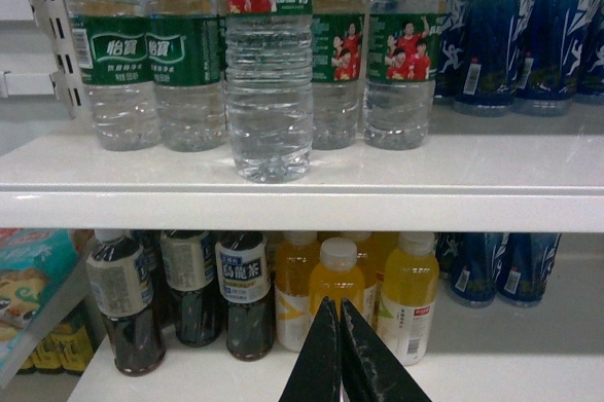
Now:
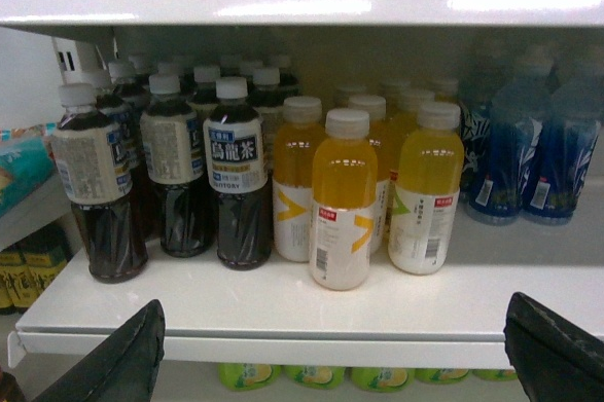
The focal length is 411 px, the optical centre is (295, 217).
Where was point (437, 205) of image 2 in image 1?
[416, 314]
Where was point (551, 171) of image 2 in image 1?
[520, 263]
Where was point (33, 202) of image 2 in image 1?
[62, 293]
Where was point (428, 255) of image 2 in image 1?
[410, 352]
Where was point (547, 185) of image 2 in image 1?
[518, 274]
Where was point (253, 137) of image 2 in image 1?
[258, 259]
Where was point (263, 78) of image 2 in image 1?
hidden
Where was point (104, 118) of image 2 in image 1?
[132, 245]
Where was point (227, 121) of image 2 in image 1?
[237, 248]
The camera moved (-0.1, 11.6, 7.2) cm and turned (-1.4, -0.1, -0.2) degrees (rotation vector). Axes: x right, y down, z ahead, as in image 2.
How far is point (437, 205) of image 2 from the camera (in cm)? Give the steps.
Match in image 1: (416, 314)
Lens distortion: small
Corrected for the turn = (416, 314) rotated by (1.4, 0.1, 0.2) degrees = (416, 304)
Parallax in y = 304 - 205 = 99 px
Pixels from centre = 304 - 217 = 87 px
Depth = (focal length * move down - pixels from centre * move ahead) / parallax = (411 * 11.6 - 87 * 7.2) / 99 = (4767.6 - 626.4) / 99 = 4141.2 / 99 = 41.8 cm
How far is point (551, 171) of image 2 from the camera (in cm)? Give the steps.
Match in image 1: (520, 263)
Lens distortion: small
Corrected for the turn = (520, 263) rotated by (1.4, 0.1, 0.2) degrees = (520, 254)
Parallax in y = 254 - 171 = 83 px
Pixels from centre = 254 - 217 = 37 px
Depth = (focal length * move down - pixels from centre * move ahead) / parallax = (411 * 11.6 - 37 * 7.2) / 83 = (4767.6 - 266.4) / 83 = 4501.2 / 83 = 54.2 cm
